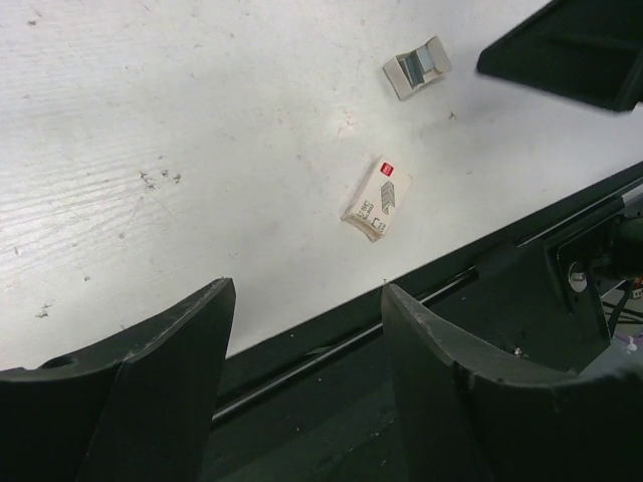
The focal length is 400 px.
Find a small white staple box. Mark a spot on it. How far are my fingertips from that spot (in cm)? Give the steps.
Where the fingertips would meet: at (306, 291), depth ≈ 14.9 cm
Small white staple box: at (380, 193), depth ≈ 27.6 cm
Ahead = object depth − fingertip depth = 27.6 − 14.9 = 12.7 cm
Right of the fingertips ≈ 4.7 cm
Down from the fingertips ≈ -5.4 cm
Distance = √(ahead² + right² + down²) = √(12.7² + 4.7² + (-5.4)²) = 14.6 cm
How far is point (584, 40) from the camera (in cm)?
17.3
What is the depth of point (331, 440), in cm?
27.0
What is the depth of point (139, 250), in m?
0.226
